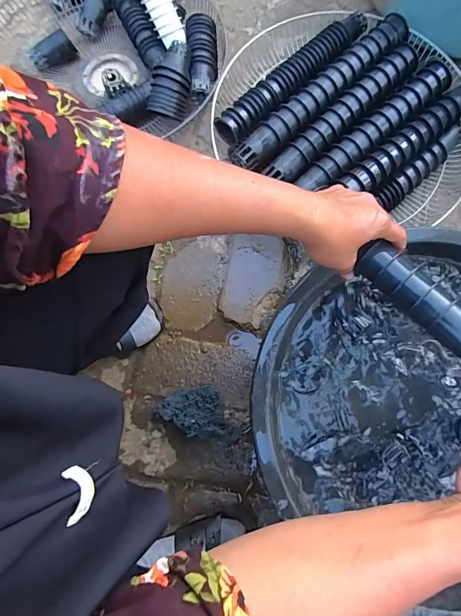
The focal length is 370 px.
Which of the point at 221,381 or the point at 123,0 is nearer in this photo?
the point at 221,381

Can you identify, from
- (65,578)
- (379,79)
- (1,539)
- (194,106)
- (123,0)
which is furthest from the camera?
(123,0)

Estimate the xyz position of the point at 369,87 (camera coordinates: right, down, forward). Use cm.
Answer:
(22.5, -35.1, 53.7)

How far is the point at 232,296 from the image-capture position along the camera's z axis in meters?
0.62

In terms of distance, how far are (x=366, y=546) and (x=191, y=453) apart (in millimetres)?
365

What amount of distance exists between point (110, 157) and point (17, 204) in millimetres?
52

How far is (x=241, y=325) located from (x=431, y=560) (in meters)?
0.41

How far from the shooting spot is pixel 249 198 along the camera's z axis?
252mm

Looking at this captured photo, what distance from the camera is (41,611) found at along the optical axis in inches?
8.58

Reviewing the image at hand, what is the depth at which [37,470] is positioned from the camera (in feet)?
0.93

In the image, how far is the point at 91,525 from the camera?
0.31 meters

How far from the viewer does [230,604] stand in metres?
0.25

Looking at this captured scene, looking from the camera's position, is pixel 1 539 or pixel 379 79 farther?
pixel 379 79

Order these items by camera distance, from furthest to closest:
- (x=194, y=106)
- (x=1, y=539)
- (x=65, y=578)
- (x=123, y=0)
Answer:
(x=123, y=0), (x=194, y=106), (x=65, y=578), (x=1, y=539)

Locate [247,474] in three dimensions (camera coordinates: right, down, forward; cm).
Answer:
(3.6, 24.6, 58.9)

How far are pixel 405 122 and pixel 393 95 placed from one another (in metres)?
0.05

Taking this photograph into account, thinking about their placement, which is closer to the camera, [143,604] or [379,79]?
[143,604]

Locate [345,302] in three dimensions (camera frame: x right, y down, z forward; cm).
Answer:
(15.4, -1.1, 46.2)

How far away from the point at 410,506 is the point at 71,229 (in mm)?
316

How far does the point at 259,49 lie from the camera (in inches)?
27.43

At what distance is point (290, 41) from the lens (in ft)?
2.25

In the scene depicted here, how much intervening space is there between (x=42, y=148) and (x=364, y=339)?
39.7 cm

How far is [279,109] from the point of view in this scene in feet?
1.76
